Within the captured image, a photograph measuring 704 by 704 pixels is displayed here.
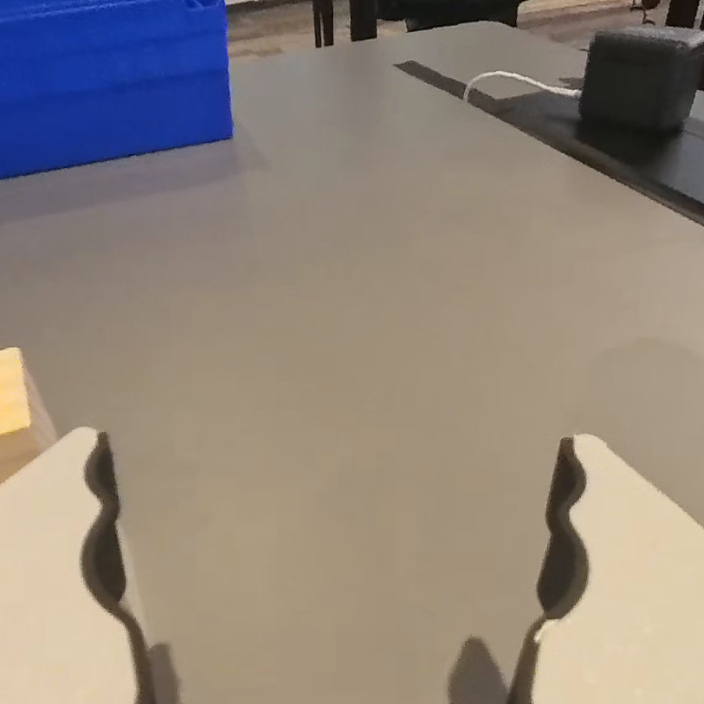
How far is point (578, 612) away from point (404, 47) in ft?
2.714

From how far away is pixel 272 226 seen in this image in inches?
18.55

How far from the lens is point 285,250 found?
442mm

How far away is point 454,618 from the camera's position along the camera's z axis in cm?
21.3

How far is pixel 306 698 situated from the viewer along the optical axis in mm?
191

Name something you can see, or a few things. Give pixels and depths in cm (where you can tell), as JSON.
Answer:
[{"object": "blue bin", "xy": [36, 81], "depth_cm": 53.8}, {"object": "white cable", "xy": [501, 74]}]

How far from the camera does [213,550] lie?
0.241 metres

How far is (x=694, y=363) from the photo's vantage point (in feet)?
1.061

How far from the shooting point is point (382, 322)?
36.7 cm

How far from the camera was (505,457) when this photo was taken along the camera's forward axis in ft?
0.905

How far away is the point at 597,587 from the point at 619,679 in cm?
1.5

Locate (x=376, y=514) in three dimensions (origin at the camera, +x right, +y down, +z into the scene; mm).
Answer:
(9, 63, 253)

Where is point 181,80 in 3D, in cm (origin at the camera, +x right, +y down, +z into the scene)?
(-13.0, -19.6, 57.5)
